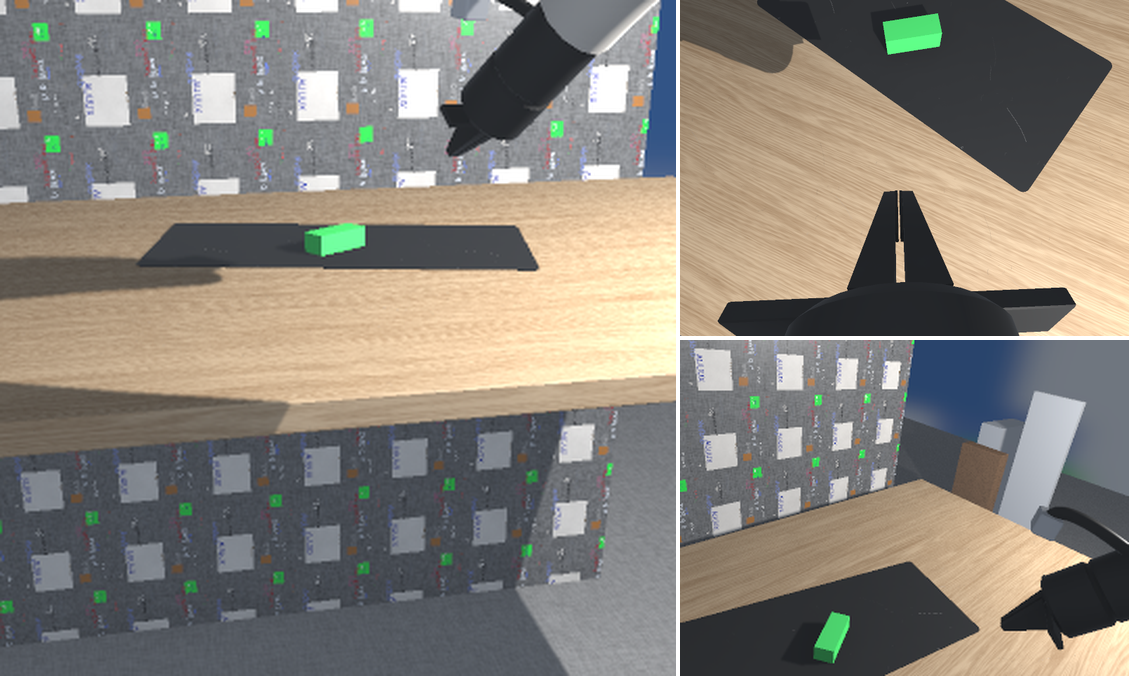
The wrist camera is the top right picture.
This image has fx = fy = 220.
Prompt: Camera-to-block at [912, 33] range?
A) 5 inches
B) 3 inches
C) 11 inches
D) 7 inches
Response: C)

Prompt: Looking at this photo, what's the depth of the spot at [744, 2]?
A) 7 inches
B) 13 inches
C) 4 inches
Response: B)

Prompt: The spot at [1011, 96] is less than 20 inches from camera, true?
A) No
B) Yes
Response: B)

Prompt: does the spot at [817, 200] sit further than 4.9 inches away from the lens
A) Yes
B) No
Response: A)

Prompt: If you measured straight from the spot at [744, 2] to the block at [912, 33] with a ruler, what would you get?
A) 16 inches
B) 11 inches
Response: B)

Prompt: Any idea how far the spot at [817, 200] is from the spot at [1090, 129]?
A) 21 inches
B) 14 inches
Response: B)

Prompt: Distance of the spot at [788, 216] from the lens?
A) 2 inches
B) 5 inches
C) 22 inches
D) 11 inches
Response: D)

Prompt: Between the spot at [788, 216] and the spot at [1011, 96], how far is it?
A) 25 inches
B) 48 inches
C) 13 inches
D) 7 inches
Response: C)

